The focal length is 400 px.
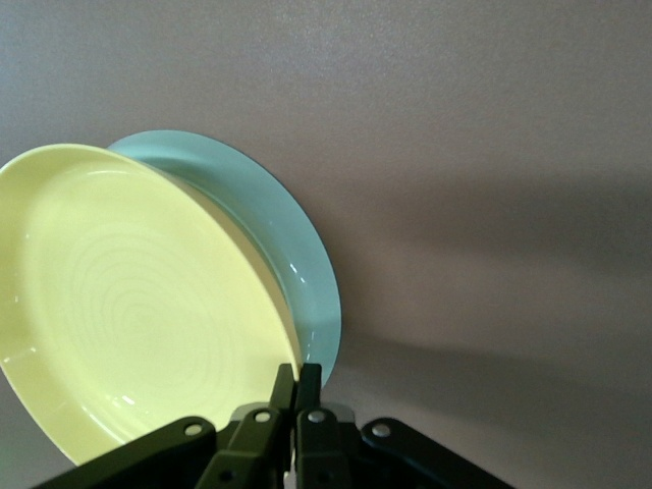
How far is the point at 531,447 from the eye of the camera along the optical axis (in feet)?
0.609

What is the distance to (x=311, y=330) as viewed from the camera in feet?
0.644

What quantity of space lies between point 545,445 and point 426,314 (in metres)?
0.084

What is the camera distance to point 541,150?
0.482 feet

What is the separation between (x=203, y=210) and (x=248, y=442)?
0.079m

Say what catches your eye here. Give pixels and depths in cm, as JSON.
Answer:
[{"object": "green plate", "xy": [290, 256], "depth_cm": 19.0}, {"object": "yellow plate", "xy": [133, 307], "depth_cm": 19.7}]

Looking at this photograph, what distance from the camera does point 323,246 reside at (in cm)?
18.6

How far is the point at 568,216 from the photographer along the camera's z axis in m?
0.151

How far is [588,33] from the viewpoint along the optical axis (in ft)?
0.434

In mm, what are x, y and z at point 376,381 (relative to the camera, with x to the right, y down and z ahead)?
(25, 70, 202)

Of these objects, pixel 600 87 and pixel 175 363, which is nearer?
pixel 600 87

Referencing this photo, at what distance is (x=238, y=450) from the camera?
100 mm

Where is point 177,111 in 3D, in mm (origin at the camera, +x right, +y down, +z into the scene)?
(-74, -66, 192)

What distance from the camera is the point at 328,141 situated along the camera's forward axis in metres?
0.172

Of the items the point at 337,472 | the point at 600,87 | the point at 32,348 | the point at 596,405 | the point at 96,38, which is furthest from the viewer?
the point at 32,348

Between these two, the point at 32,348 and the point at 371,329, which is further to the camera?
the point at 32,348

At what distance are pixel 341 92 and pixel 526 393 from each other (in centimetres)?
15.7

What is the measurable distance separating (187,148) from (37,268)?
0.342 ft
